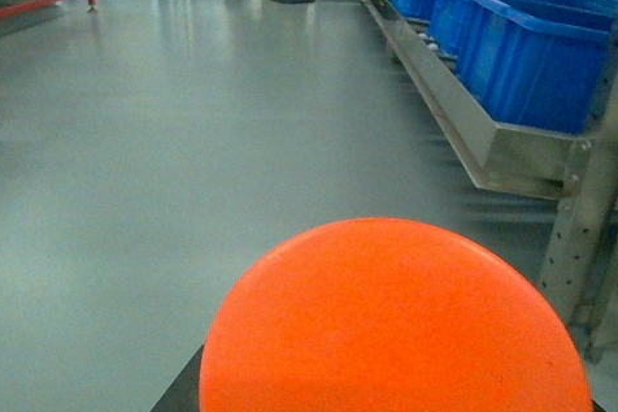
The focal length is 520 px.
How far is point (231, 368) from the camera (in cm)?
6.4
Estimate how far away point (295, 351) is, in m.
0.064
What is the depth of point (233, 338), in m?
0.065
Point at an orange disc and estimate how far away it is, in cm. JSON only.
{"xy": [397, 374], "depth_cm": 6.2}
